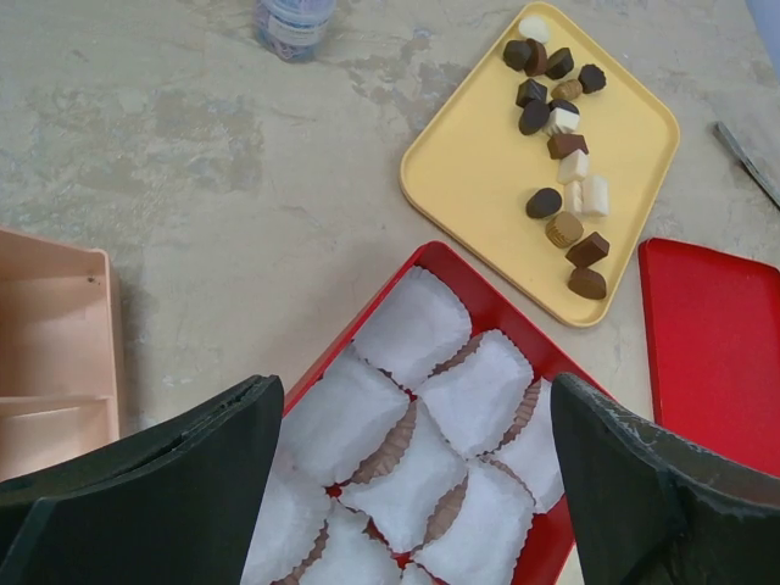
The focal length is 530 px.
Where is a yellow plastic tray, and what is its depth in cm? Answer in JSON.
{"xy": [478, 167], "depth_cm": 46.2}
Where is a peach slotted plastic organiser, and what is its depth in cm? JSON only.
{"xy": [18, 329], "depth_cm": 29.8}
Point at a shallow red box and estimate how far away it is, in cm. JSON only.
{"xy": [492, 311], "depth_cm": 38.2}
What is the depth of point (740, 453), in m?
0.488
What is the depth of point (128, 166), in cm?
34.8
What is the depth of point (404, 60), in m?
0.468
